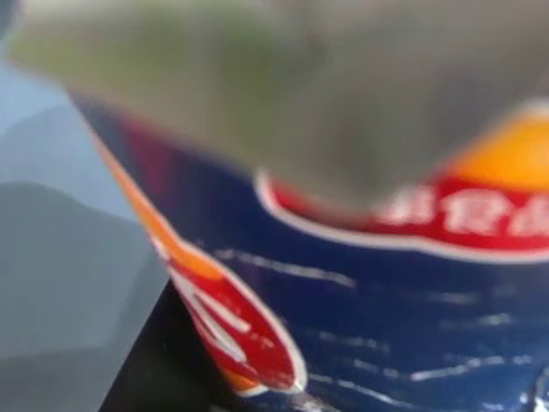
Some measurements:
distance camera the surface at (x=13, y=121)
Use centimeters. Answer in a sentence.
The depth of the surface at (x=13, y=121) is 25.9 cm.
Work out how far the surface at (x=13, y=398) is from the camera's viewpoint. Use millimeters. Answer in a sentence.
Relative to the camera, the surface at (x=13, y=398) sits at a depth of 212 mm.
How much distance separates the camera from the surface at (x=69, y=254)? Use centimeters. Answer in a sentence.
The surface at (x=69, y=254) appears at a camera distance of 23.8 cm.
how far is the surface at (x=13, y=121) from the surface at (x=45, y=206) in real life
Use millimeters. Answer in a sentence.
distance from the surface at (x=45, y=206) to the surface at (x=13, y=121) is roughly 43 mm
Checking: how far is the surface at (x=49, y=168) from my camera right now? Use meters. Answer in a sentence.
The surface at (x=49, y=168) appears at a camera distance of 0.253 m.
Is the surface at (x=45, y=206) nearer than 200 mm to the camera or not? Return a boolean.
false
